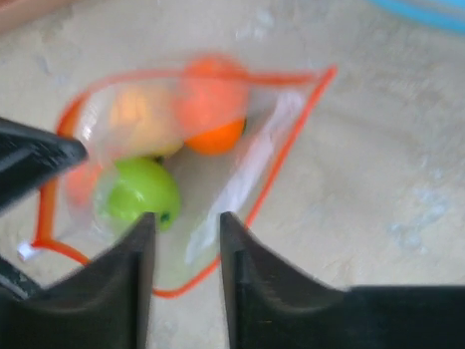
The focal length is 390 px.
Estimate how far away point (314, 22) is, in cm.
37.6
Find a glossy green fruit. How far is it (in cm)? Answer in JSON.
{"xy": [145, 187], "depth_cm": 34.8}
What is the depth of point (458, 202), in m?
0.326
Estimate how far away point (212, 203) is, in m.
0.412
